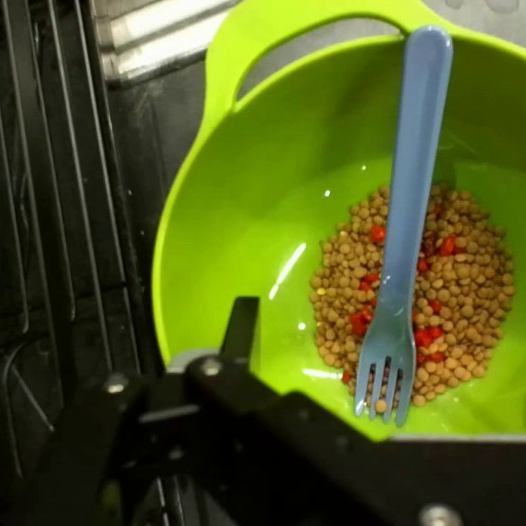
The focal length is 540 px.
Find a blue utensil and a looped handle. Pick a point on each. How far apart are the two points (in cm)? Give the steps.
Blue utensil: pixel (386, 351), depth ≈ 25.6 cm
Looped handle: pixel (264, 23), depth ≈ 22.0 cm
Offset across the image ≈ 15.2 cm
Depth offset = 25.6 - 22.0 = 3.6 cm
Distance = sqrt(offset across the image^2 + depth offset^2) = sqrt(15.2^2 + 3.6^2) = 15.6 cm
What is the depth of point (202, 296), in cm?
24.7
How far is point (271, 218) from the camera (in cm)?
27.2
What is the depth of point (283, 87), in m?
0.22
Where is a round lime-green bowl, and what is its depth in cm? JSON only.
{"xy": [289, 158], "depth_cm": 25.7}
